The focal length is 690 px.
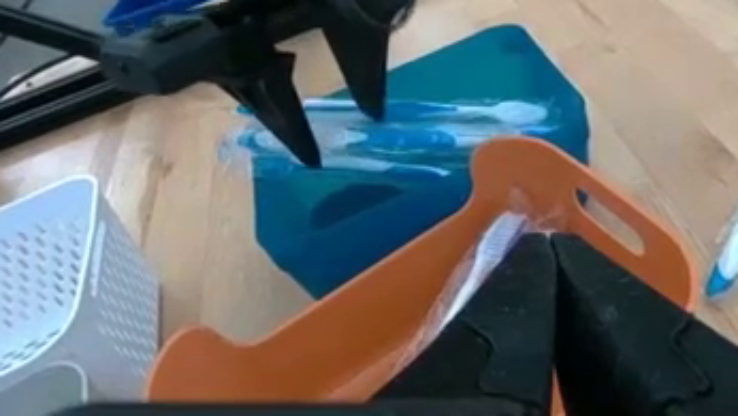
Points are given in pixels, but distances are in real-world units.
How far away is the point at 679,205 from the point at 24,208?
36.3cm

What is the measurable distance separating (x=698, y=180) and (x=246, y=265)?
28.4 centimetres

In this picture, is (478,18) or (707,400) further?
(478,18)

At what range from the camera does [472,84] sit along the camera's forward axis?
16.32 inches

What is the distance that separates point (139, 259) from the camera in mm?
450

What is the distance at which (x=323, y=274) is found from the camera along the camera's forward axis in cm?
38.5

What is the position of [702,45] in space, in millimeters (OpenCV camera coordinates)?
(232, -112, 445)

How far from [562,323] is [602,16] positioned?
1.614 feet

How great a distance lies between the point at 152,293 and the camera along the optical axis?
458 millimetres

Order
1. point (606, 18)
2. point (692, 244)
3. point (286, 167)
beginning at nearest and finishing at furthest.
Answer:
point (692, 244) → point (286, 167) → point (606, 18)

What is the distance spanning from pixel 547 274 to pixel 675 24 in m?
0.462

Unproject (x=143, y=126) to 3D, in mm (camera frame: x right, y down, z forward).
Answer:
(-200, -75, 663)

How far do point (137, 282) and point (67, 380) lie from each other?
0.365 ft

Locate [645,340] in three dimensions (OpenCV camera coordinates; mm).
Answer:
(28, 13, 67)

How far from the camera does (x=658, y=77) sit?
0.441 meters

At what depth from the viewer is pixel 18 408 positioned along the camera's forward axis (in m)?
0.327

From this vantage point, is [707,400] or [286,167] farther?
[286,167]

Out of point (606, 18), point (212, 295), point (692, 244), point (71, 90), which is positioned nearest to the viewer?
point (692, 244)

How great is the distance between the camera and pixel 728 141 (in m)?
0.376

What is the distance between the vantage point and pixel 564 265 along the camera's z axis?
0.089m

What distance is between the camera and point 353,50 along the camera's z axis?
0.363 metres
